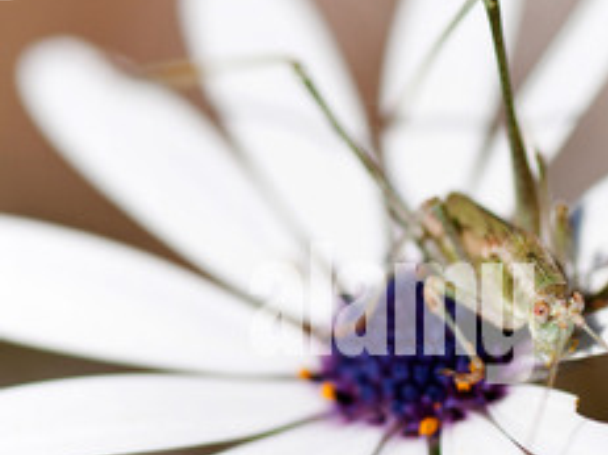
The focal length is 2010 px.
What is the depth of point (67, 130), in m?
0.139
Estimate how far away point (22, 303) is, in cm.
12.6
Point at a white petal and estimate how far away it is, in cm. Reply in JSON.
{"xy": [277, 101], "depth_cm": 14.4}
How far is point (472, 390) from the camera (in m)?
0.120
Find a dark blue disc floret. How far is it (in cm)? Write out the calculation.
Location: (404, 364)
Endpoints: (332, 343), (504, 393)
Apparent span = √((504 - 332)² + (393 - 343)²) = 179 px
Real span ≈ 1.1 cm
Distance = focal length × real span / apparent span = 2010 × 1.1 / 179 = 12.4 cm
